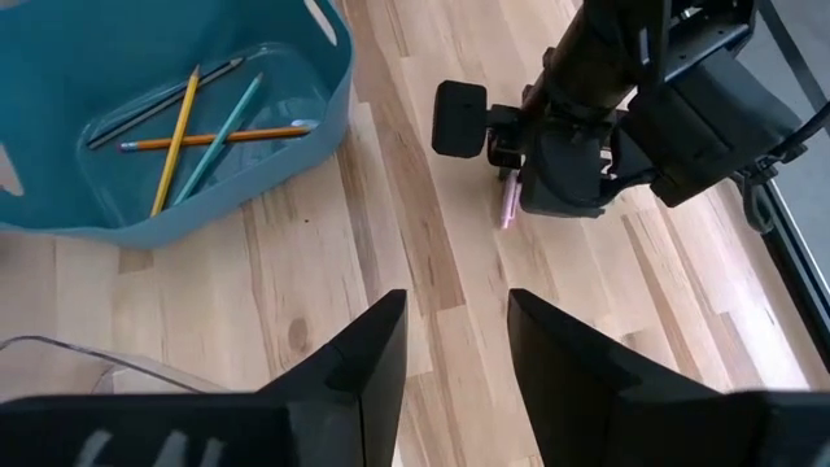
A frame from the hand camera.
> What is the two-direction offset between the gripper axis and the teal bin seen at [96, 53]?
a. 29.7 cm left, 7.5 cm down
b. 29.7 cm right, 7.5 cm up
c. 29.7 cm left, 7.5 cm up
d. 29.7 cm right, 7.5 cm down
c
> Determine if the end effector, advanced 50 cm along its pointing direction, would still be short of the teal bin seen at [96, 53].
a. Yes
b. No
b
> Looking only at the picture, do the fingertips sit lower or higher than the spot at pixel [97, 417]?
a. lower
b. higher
b
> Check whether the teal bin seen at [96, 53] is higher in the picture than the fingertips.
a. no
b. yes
b
